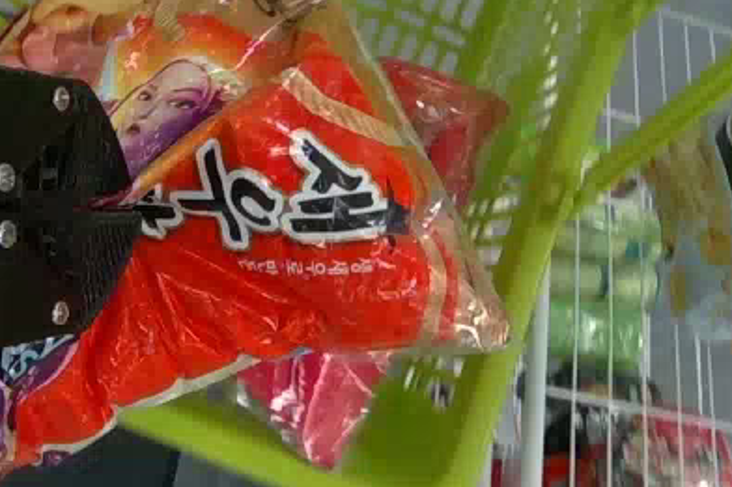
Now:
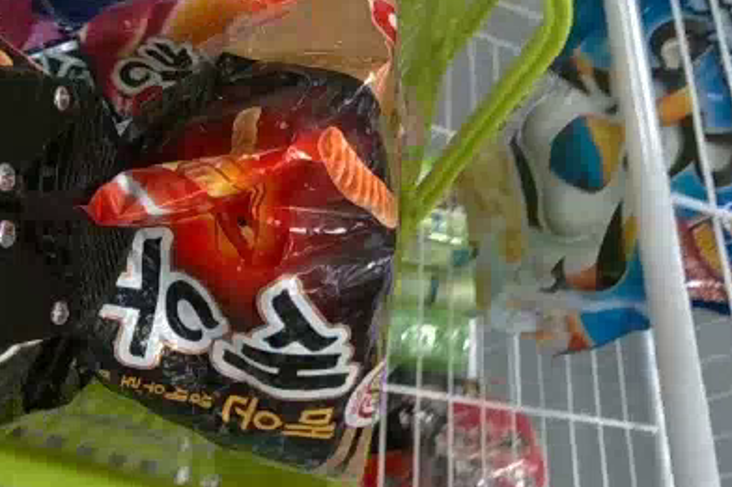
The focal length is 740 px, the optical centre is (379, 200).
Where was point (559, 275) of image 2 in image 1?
out of view
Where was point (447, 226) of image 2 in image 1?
[621, 218]
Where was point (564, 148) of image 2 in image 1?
out of view
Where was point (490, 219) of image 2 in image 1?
[690, 219]
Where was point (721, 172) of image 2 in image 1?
out of view
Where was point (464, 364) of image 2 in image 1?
[638, 364]
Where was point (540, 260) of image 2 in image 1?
out of view
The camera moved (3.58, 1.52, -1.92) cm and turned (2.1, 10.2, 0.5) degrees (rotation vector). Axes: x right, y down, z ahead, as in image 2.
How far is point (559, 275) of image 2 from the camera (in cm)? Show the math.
Match in image 1: out of view, so can't triangulate
Depth ≈ 46.6 cm
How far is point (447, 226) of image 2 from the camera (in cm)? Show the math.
Match in image 1: (621, 218)
Lens distortion: small
With the camera's turn undone = (621, 218) rotated by (-2.1, -10.2, -0.5) degrees = (482, 242)
Parallax in x = 482 - 447 = 35 px
Pixels from centre = 482 - 379 = 103 px
Depth = (focal length * move right - pixels from centre * move ahead) / parallax = (740 * 3.58 - 103 * (-1.92)) / 35 = (2649.2 - (-197.76)) / 35 = 2846.96 / 35 = 81.3 cm
